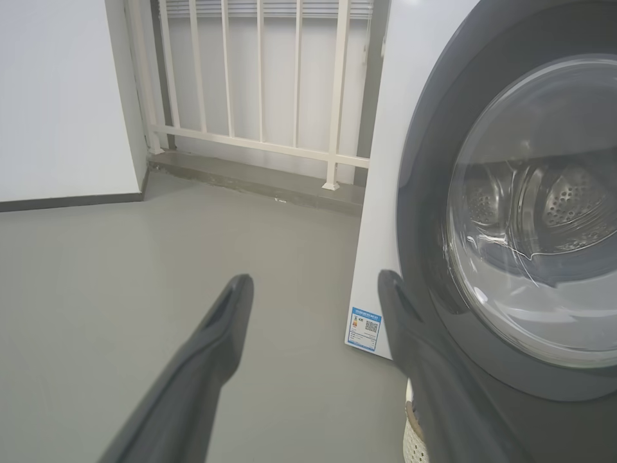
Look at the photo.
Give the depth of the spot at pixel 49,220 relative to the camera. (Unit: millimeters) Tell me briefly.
1259 millimetres.
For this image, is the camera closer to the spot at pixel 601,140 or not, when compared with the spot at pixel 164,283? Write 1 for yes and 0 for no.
1
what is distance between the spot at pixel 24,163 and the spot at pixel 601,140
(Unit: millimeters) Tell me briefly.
I get 1651 millimetres.
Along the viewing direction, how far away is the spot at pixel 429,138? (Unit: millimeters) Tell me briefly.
Looks like 451 millimetres.
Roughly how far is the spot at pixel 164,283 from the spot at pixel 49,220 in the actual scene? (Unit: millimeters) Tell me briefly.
I get 696 millimetres.
